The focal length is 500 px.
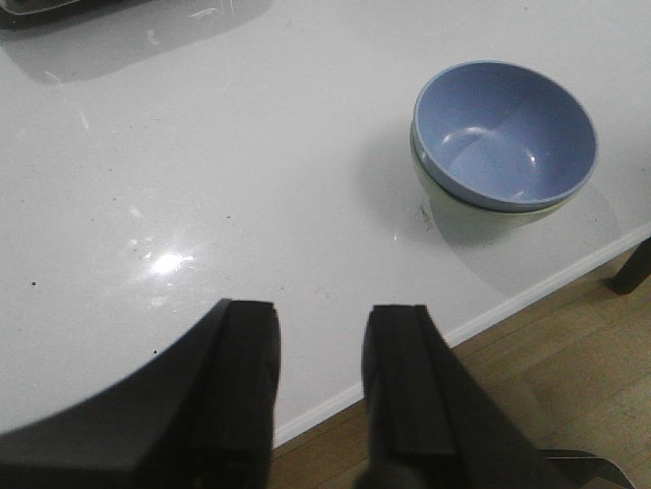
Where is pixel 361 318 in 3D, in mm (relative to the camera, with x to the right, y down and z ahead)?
(26, 71, 365)

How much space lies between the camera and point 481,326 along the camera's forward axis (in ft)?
1.188

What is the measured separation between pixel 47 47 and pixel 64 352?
13.33 inches

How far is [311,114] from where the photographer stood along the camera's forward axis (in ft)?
1.535

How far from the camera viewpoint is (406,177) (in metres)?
0.428

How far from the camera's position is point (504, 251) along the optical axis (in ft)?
1.277

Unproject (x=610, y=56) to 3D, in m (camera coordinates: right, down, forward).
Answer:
(0.279, -0.162, 0.493)

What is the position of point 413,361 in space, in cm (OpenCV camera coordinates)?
(1.6, 2.6, 9.3)

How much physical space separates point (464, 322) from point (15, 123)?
43.7 centimetres

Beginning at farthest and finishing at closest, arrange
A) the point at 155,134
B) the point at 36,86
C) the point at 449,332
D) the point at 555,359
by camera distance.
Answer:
the point at 555,359 > the point at 36,86 > the point at 155,134 > the point at 449,332

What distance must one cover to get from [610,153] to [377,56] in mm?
232

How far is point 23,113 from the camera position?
47.6 cm

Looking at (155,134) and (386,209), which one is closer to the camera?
(386,209)

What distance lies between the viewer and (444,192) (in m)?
0.350

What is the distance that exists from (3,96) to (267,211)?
29.8 centimetres

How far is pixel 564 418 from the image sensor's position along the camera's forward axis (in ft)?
3.626

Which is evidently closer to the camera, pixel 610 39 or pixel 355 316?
pixel 355 316

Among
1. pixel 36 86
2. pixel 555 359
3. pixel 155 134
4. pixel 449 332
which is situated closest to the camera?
pixel 449 332

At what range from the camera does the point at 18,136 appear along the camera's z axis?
46.1 cm

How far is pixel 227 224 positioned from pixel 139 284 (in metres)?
0.081

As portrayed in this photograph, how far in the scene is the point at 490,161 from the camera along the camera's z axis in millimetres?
413
